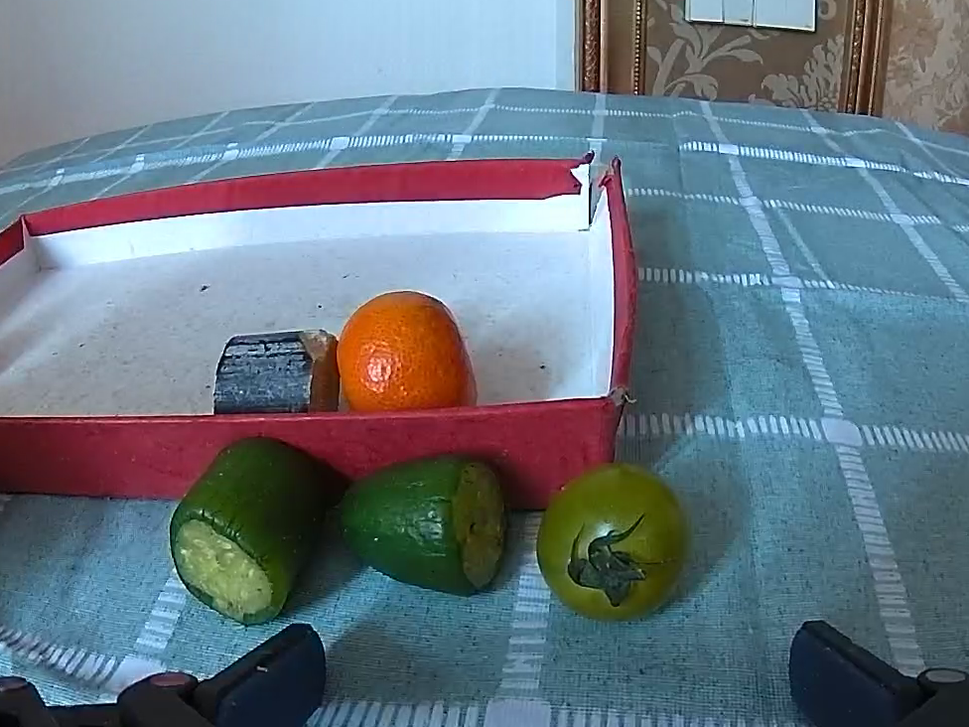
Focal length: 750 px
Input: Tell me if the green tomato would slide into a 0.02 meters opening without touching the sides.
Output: No.
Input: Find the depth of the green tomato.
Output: 0.147 meters.
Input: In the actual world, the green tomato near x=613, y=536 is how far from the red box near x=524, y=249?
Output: 0.198 meters.
